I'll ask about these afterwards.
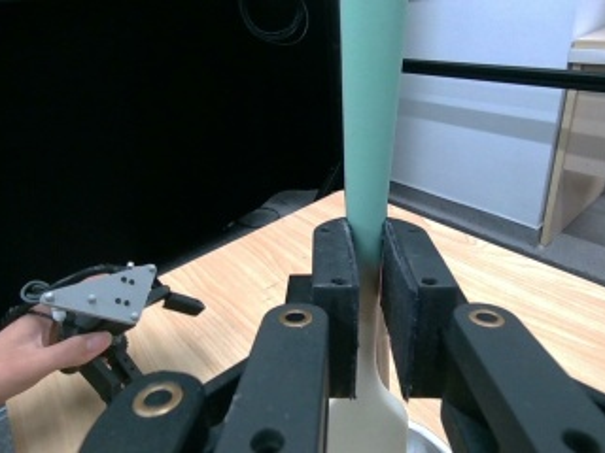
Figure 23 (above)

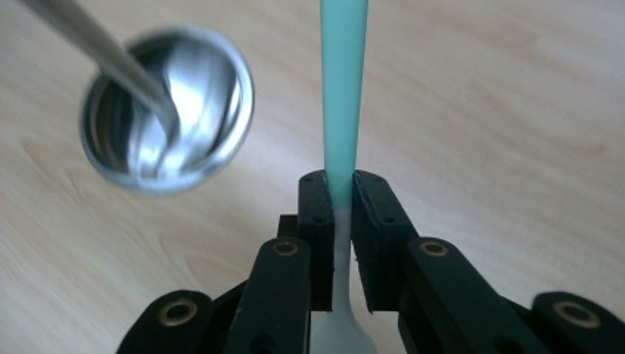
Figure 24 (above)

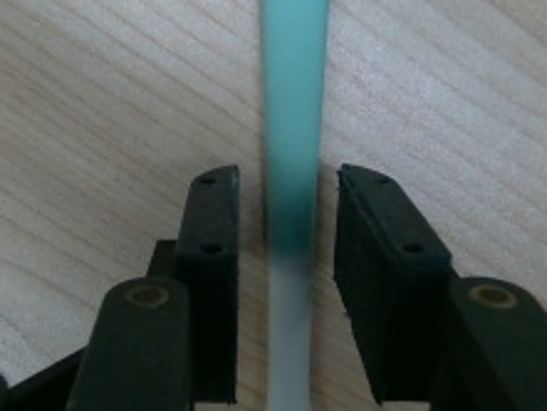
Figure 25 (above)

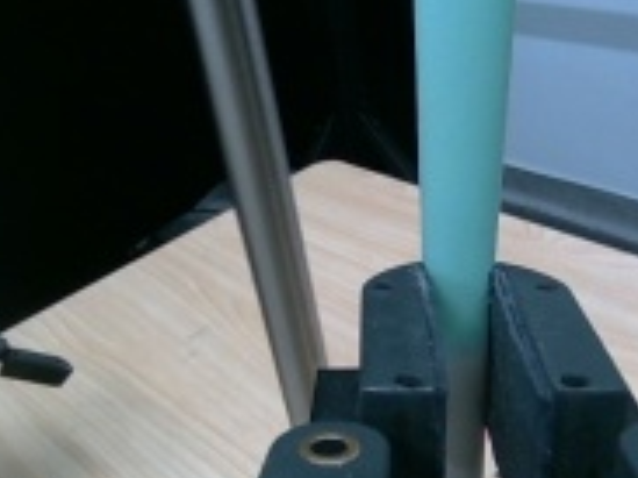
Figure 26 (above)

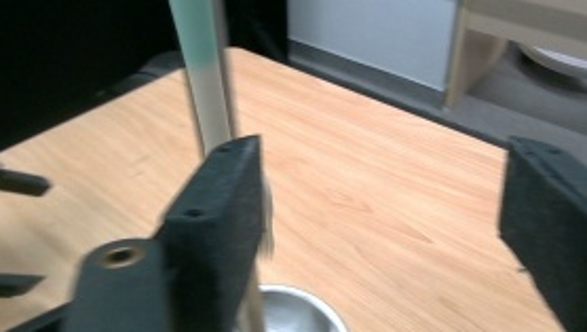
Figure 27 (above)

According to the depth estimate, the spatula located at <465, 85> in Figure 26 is 0.08 m from the camera.
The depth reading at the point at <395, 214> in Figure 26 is 0.72 m.
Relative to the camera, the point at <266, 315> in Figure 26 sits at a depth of 0.26 m.
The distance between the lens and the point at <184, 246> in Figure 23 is 1.56 m.
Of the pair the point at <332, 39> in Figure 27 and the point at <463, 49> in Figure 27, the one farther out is the point at <332, 39> in Figure 27.
